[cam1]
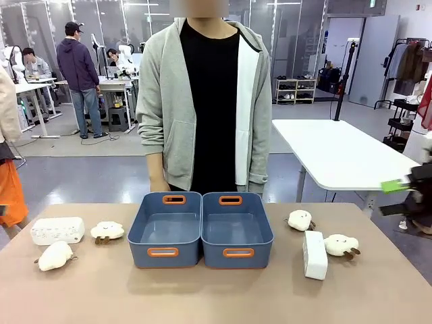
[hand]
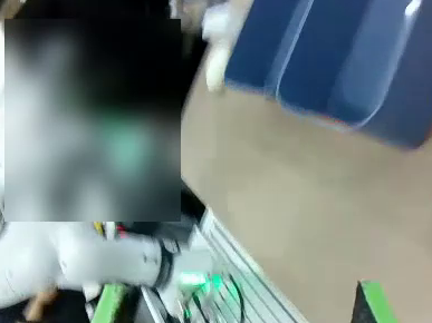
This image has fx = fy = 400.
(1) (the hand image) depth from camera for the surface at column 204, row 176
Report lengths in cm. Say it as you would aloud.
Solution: eighty-nine centimetres
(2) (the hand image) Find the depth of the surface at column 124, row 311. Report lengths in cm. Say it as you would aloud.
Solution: twelve centimetres
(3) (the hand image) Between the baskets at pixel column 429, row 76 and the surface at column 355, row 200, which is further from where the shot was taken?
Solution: the surface at column 355, row 200
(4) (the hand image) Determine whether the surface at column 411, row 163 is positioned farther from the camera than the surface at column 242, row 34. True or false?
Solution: false
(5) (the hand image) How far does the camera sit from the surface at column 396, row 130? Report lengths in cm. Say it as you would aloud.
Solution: thirty-eight centimetres
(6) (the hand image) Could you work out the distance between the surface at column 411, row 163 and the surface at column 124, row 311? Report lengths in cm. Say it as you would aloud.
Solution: thirty-nine centimetres
